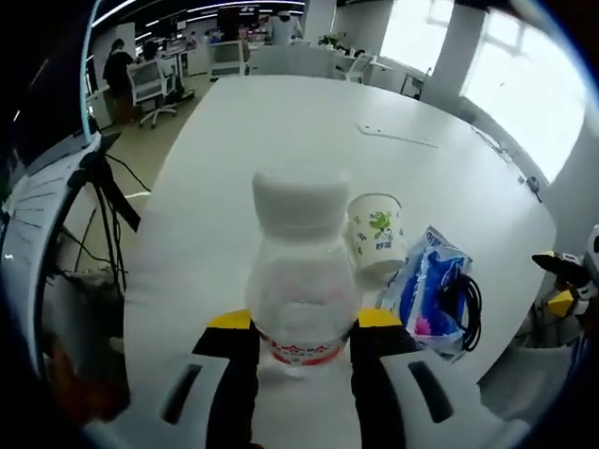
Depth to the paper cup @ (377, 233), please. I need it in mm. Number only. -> 195
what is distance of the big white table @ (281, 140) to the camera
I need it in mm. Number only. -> 373
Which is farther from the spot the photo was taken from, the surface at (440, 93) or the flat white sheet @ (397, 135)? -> surface at (440, 93)
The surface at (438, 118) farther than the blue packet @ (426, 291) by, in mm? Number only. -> 555
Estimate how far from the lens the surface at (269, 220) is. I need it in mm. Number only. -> 58
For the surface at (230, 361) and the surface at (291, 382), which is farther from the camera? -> surface at (291, 382)
